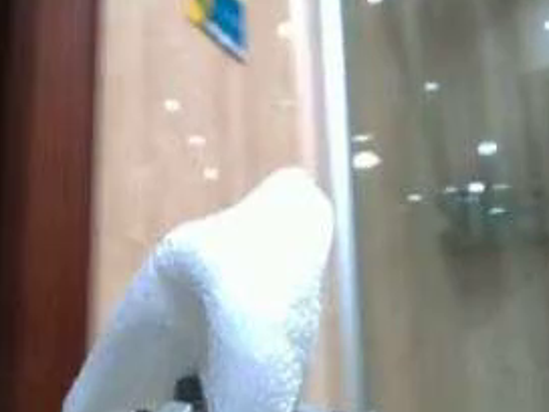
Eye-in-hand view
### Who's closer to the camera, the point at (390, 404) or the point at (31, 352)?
the point at (31, 352)

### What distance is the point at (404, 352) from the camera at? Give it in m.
0.844m

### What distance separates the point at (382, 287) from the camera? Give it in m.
0.871m

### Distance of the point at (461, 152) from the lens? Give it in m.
0.867m

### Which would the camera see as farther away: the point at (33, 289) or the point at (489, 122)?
the point at (489, 122)

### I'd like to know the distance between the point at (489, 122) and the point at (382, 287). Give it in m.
0.205m

